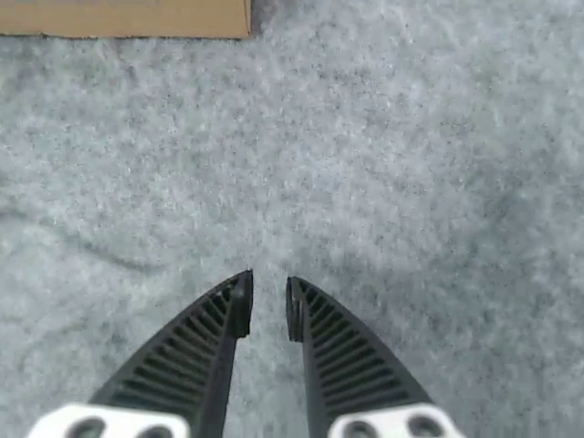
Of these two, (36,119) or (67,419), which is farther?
(36,119)

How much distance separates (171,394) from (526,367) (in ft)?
0.413

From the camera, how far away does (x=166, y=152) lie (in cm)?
16.6

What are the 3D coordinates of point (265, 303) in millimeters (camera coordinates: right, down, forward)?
(-13, 31, 152)

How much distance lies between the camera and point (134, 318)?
151 millimetres

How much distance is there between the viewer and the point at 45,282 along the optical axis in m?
0.154

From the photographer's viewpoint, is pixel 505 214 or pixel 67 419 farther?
pixel 505 214

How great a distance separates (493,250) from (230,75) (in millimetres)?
127

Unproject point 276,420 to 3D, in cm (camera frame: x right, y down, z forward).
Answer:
(-0.8, 6.9, 14.3)

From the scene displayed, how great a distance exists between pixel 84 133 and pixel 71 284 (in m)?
0.061

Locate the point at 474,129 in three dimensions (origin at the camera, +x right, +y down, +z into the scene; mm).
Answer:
(71, -37, 168)

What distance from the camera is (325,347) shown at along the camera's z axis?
0.100 meters

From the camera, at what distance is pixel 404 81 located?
0.568 ft

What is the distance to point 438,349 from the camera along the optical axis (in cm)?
14.9

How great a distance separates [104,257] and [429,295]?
4.84 inches

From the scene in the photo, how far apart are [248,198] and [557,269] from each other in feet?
0.395

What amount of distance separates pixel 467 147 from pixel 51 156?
16.7 cm

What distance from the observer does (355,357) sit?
0.096 m

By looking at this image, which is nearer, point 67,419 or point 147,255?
point 67,419

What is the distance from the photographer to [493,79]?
17.3cm

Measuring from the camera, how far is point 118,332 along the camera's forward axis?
0.150 meters
